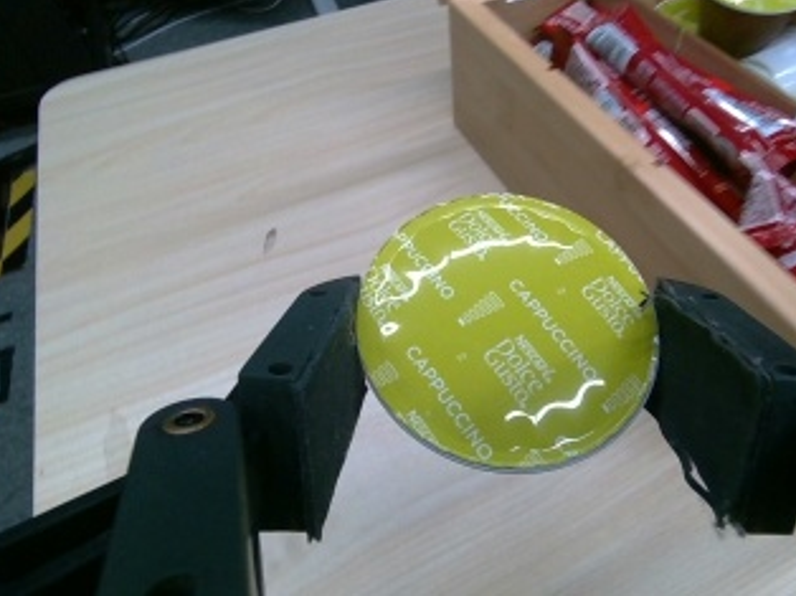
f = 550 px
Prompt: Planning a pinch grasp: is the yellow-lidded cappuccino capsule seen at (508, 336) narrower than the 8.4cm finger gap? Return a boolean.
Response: true

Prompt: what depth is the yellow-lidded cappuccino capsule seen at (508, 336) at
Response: 86mm

